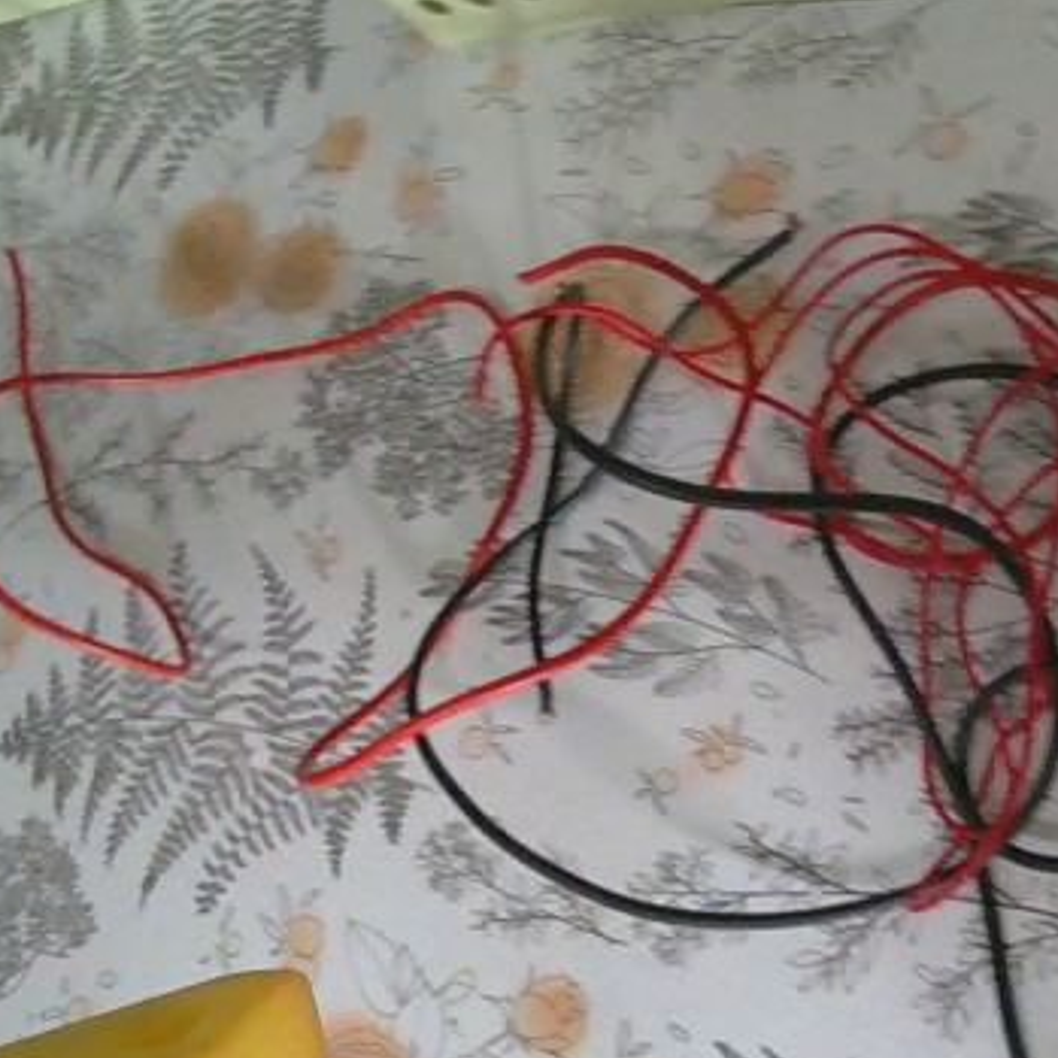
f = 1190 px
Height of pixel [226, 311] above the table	0.00 metres
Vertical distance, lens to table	0.24 metres
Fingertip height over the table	0.15 metres
